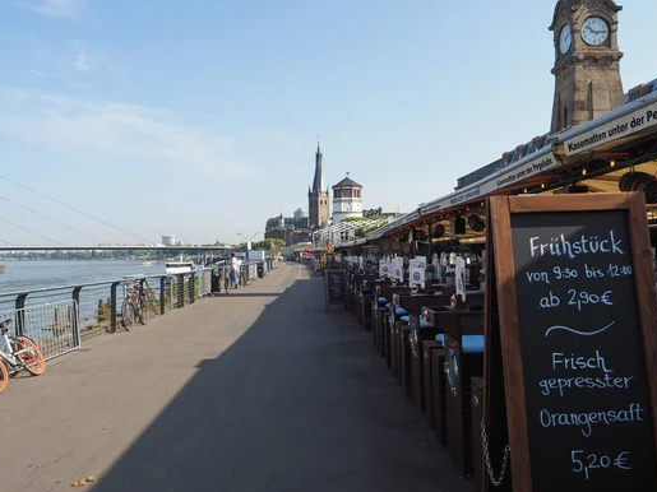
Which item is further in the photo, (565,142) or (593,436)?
(565,142)

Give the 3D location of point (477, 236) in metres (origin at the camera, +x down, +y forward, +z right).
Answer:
(-0.33, 17.72, 5.19)

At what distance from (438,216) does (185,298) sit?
9499 millimetres

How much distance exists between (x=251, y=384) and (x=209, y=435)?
1.85 metres

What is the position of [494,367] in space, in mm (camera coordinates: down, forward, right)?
(636, 2657, 863)

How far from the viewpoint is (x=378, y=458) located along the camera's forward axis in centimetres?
415

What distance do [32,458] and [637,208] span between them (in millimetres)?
4837

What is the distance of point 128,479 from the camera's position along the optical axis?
3.81 m

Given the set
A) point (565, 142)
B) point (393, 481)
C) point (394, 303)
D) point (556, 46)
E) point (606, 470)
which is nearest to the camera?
point (606, 470)

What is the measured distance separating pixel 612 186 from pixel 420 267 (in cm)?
364

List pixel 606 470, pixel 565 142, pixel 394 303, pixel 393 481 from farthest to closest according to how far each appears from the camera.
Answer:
pixel 394 303 → pixel 565 142 → pixel 393 481 → pixel 606 470

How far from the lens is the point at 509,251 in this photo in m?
2.55

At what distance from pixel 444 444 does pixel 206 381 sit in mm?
3585

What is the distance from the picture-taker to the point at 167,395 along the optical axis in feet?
20.0

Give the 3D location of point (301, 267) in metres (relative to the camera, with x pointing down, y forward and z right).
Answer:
(2.73, 65.21, -3.47)

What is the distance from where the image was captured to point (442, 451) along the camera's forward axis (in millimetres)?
4221

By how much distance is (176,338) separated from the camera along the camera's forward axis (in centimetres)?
1045

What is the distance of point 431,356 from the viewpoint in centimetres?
446

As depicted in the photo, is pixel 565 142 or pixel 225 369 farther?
pixel 225 369

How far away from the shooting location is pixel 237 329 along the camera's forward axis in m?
11.6

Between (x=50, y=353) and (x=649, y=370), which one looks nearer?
(x=649, y=370)

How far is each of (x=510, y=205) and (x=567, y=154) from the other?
2.51 metres

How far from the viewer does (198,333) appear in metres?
11.1
